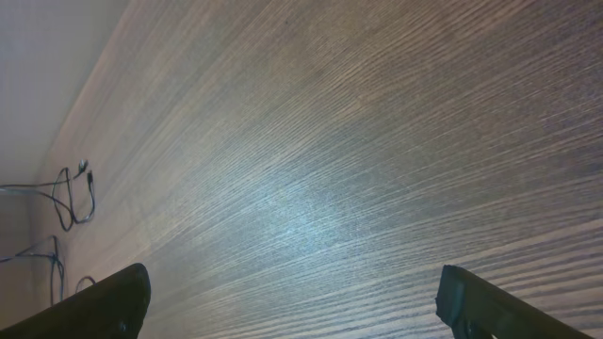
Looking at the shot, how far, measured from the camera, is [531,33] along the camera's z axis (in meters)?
0.171

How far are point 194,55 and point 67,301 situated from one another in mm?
357

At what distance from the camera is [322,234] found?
256 millimetres

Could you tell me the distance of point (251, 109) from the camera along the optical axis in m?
0.311

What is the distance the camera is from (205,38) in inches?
14.12

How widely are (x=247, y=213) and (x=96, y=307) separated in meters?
0.244

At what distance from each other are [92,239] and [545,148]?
67.6 centimetres

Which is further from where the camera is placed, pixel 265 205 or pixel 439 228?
pixel 265 205

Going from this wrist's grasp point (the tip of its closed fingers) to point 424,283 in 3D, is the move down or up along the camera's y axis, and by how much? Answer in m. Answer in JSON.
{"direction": "down", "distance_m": 0.043}

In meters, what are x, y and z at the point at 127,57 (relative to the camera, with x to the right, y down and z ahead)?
(-0.273, -0.178, 0.485)

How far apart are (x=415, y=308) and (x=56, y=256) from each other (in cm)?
82.9

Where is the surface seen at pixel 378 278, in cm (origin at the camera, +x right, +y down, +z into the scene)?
(5.9, 8.1, 22.6)

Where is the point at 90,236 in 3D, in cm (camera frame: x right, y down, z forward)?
(-39.5, 12.9, 57.6)

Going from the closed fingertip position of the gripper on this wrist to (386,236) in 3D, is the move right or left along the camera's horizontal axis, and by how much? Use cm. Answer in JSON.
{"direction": "right", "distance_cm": 6.5}

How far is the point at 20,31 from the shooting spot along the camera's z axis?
47.7 centimetres

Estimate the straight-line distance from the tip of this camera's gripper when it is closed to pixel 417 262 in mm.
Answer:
144

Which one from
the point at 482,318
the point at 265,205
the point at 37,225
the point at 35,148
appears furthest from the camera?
the point at 37,225

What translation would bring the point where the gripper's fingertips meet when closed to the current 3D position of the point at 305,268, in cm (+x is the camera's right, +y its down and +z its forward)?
(0.6, 5.3, 17.2)

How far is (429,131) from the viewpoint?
205mm

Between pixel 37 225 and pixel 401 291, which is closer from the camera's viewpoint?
pixel 401 291

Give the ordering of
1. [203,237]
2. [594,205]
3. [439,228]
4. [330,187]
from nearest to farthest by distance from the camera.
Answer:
[594,205], [439,228], [330,187], [203,237]

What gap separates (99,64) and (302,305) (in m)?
0.562

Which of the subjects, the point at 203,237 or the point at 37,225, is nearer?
the point at 203,237

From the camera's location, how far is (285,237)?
0.925 ft

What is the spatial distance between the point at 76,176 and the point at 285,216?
0.565 m

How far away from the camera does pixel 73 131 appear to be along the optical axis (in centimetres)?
63.9

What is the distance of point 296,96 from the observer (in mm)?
275
